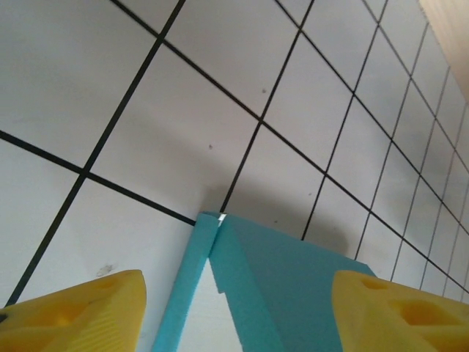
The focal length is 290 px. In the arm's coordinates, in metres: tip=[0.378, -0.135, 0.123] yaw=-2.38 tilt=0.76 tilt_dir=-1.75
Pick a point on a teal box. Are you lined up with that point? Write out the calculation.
Teal box: pixel (274, 276)
Where the gripper would land if lowered vertically: (126, 225)
Gap right in the picture ≈ 0.066 m
Gap up in the picture ≈ -0.029 m
Picture right, in the arm's axes = (cos(yaw), sin(yaw)) = (cos(-2.38), sin(-2.38)) = (-0.724, -0.690)
Picture up, in the arm's axes = (-sin(yaw), cos(yaw)) = (0.690, -0.724)
Move = gap right × picture right + gap up × picture up = 0.066 × (-0.724, -0.690) + (-0.029) × (0.690, -0.724) = (-0.068, -0.025) m
Target = tip + move = (0.378, -0.135) + (-0.068, -0.025) = (0.310, -0.160) m
Length of the move = √((-0.068)² + (-0.025)²) = 0.072 m
Lined up (within 0.02 m)? 0.072 ≥ 0.02, so no
